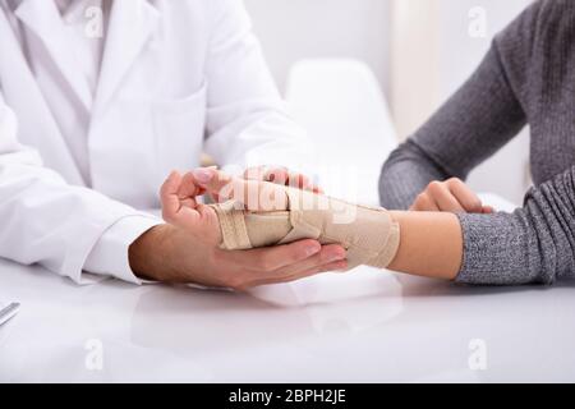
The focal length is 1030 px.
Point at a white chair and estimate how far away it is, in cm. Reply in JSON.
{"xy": [343, 124], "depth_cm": 242.3}
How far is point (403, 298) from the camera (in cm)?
101.9
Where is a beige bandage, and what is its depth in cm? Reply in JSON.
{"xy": [316, 225], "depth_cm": 96.7}
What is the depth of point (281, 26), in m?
2.670
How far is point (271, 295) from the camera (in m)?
1.029
